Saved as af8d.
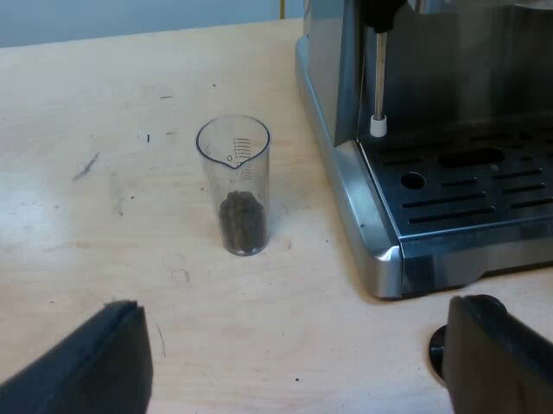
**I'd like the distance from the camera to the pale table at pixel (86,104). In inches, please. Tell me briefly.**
About 22.5 inches.

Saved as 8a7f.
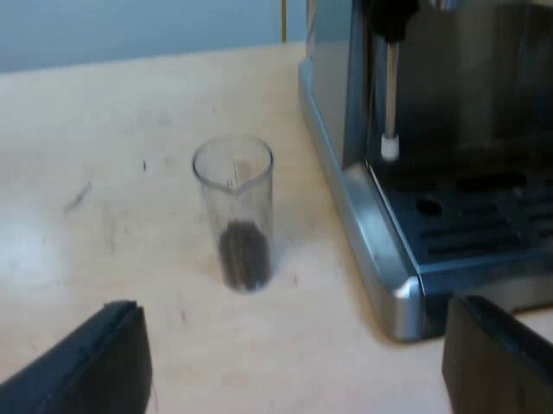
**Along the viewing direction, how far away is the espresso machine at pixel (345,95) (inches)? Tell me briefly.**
Looks like 14.6 inches.

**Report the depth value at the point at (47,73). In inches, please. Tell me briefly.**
Approximately 24.5 inches.

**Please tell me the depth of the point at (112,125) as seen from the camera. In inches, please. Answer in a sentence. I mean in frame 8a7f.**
It's 21.6 inches away.

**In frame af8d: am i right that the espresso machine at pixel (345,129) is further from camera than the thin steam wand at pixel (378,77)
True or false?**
true

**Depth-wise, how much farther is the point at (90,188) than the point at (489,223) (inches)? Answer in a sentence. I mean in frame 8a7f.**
The point at (90,188) sits 4.8 inches further back.

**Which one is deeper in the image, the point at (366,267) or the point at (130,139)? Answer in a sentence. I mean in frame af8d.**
My answer is the point at (130,139).

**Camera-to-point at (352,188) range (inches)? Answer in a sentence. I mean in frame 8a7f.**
The depth is 15.6 inches.

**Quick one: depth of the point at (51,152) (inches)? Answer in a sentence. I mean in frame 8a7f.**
Its depth is about 20.6 inches.

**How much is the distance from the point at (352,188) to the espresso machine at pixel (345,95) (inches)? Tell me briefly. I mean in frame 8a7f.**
Around 2.7 inches.

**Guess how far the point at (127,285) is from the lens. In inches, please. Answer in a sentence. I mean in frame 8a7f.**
It's 16.0 inches away.

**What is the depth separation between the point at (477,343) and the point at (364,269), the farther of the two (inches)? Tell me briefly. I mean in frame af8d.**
Estimated 11.4 inches.

